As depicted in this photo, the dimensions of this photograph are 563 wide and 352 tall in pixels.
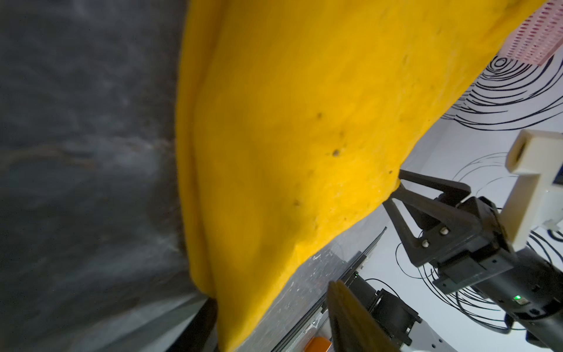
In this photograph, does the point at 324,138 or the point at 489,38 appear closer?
the point at 324,138

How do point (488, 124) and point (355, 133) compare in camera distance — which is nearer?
point (355, 133)

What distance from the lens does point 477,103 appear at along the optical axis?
0.510 m

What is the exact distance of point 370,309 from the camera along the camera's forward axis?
1.494 feet

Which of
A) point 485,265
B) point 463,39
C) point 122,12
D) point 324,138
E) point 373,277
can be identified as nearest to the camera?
point 122,12

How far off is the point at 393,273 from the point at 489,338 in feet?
0.846

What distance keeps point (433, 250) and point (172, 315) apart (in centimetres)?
22.1

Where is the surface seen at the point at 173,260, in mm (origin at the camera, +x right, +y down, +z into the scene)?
(-35, 26, 65)

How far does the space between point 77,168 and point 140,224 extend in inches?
0.78

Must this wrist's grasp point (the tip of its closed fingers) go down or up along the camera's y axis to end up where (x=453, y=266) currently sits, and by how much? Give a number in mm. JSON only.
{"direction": "down", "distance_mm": 27}

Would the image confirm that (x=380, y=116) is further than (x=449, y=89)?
No

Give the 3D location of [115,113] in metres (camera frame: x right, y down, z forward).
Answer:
(-0.031, -0.011, 0.037)

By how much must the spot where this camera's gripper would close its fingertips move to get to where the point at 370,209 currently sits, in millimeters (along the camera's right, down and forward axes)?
(54, -32, 22)

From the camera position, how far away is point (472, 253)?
177mm

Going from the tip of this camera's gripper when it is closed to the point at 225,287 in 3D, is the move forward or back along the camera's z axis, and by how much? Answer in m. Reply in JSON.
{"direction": "back", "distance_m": 0.028}

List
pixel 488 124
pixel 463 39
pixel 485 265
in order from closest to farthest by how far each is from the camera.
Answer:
pixel 463 39
pixel 485 265
pixel 488 124

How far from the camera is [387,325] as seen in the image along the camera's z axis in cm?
41.4

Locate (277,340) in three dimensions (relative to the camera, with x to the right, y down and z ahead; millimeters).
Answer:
(-3, 226, 291)

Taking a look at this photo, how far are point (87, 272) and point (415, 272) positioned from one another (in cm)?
81.5

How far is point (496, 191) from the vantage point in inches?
19.95

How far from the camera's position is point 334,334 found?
0.084m

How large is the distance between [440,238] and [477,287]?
0.065 metres

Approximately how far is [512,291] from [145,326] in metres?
0.292

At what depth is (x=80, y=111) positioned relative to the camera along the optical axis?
3.3 centimetres

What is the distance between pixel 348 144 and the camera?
66mm

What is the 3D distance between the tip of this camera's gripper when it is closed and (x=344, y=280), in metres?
0.466

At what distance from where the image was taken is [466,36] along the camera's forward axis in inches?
4.10
